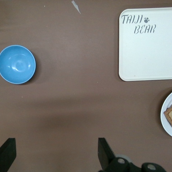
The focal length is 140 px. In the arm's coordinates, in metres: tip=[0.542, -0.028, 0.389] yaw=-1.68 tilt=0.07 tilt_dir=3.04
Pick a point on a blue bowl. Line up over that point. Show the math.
Blue bowl: at (16, 64)
Spot straight below the gripper: (63, 88)
Gap right in the picture ≈ -0.174 m
Gap up in the picture ≈ 0.095 m
Picture right, in the arm's axes = (cos(yaw), sin(yaw)) = (cos(-1.68), sin(-1.68)) = (-0.109, -0.994)
Picture up, in the arm's axes = (-sin(yaw), cos(yaw)) = (0.994, -0.109)
Move = gap right × picture right + gap up × picture up = -0.174 × (-0.109, -0.994) + 0.095 × (0.994, -0.109) = (0.113, 0.163) m
Goal = tip + move = (0.542, -0.028) + (0.113, 0.163) = (0.655, 0.135) m
Length of the move = √(0.113² + 0.163²) = 0.198 m
Lined up already (within 0.02 m)? 0.198 ≥ 0.02, so no
